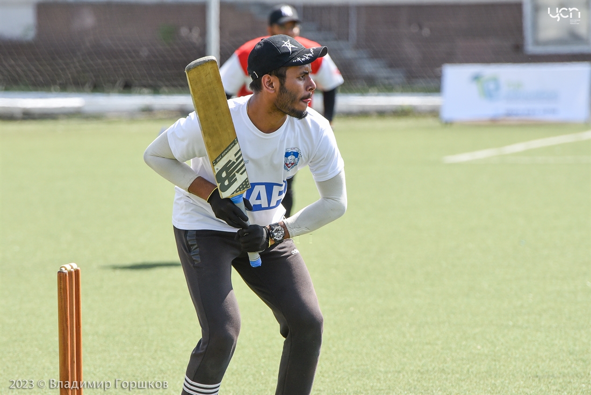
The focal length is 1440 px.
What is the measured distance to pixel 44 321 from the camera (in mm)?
10375

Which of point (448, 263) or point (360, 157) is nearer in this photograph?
point (448, 263)

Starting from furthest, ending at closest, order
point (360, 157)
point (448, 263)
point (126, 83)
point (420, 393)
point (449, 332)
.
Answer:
point (126, 83), point (360, 157), point (448, 263), point (449, 332), point (420, 393)

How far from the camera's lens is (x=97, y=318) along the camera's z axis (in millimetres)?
10445

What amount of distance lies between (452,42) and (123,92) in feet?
40.3

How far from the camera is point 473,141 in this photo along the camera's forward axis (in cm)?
3006

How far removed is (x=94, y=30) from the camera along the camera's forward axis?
47.5m

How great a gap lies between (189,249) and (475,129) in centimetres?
2756

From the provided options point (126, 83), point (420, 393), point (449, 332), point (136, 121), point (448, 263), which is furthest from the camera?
point (126, 83)

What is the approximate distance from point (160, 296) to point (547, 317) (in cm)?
312

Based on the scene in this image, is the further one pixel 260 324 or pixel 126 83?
pixel 126 83

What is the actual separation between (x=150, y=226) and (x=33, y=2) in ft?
97.7

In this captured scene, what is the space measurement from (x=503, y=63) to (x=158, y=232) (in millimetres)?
34475

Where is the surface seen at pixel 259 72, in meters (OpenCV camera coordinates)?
(-0.17, -0.57, 6.66)

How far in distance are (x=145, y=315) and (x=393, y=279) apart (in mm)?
2609

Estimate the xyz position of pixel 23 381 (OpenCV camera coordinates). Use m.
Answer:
(-1.57, 1.06, 8.35)

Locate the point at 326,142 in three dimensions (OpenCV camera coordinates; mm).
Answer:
(149, -264, 6973)

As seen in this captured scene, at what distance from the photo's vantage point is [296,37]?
42.2ft

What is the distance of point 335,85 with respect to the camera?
557 inches

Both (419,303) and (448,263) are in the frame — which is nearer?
(419,303)

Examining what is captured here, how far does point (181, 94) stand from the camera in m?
42.3

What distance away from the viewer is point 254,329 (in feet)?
33.4

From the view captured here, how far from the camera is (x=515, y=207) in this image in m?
18.0
